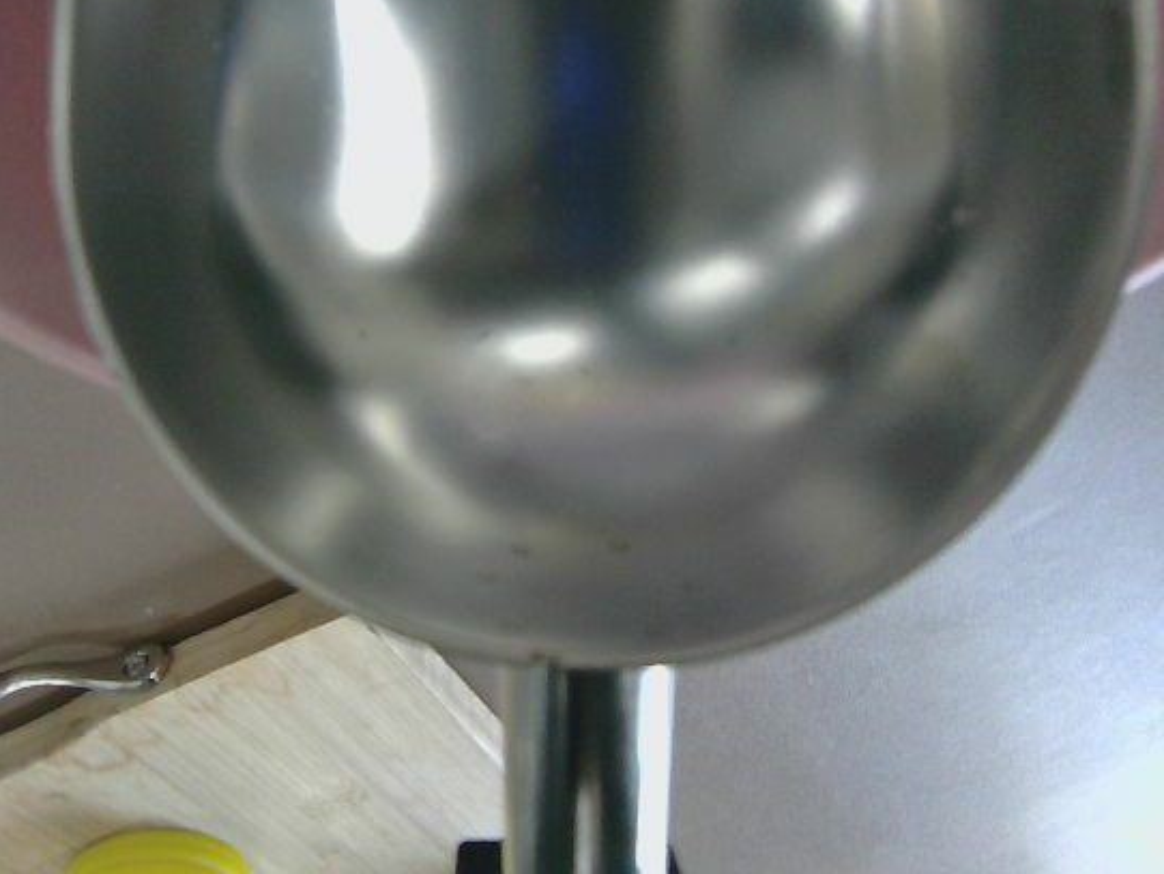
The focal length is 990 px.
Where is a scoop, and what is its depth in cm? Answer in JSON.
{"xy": [593, 293], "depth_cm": 11.1}
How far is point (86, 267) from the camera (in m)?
0.09
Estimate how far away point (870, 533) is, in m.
0.10
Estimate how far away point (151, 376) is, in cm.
9.5
